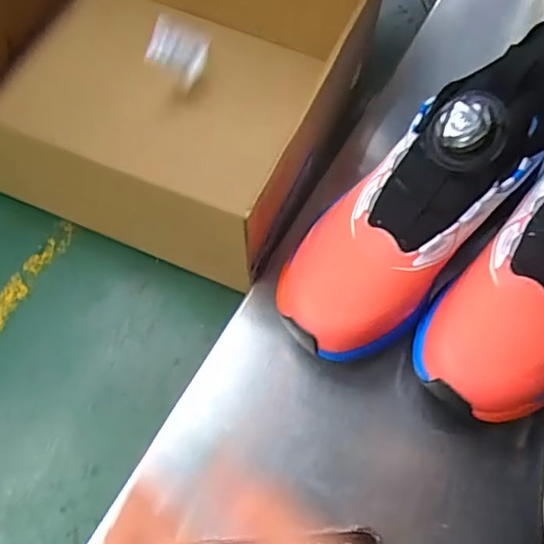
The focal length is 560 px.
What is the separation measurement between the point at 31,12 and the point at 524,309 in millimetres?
473

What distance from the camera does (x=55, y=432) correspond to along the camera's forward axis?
37.8 cm

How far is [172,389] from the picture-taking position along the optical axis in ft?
1.278

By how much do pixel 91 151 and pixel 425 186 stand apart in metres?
0.304

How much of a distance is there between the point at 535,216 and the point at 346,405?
16.3cm

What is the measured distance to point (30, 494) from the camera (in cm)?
36.1

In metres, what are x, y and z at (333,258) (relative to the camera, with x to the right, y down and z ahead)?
(0.038, -0.008, 0.338)

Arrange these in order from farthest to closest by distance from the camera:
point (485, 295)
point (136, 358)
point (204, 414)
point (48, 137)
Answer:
point (48, 137)
point (136, 358)
point (204, 414)
point (485, 295)

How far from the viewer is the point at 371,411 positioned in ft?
1.168

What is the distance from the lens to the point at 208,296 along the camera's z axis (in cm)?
41.5

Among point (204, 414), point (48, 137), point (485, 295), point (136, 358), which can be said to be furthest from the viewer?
point (48, 137)

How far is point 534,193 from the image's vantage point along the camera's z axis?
0.321 m

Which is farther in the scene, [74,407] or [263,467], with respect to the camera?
[74,407]

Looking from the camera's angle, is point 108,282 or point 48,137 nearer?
point 108,282

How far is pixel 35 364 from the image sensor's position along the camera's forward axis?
39.8 cm

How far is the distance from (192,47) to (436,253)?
0.878 ft

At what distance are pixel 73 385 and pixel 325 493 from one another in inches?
7.47

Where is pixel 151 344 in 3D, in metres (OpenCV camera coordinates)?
(-0.087, 0.053, 0.404)

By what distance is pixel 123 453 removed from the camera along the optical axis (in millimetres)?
374

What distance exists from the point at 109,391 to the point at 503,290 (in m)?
0.268

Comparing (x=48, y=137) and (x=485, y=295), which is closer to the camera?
(x=485, y=295)

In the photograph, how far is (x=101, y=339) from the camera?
0.407 meters

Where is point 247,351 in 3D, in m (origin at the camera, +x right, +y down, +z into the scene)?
(-0.016, 0.053, 0.367)
